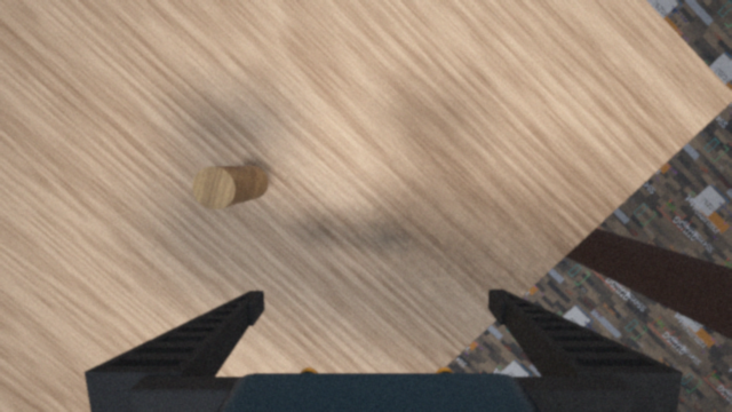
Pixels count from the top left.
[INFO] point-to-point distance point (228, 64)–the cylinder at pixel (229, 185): 115 mm
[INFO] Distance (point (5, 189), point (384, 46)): 348 mm
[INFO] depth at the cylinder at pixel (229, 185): 205 mm
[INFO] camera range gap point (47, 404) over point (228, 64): 48 mm
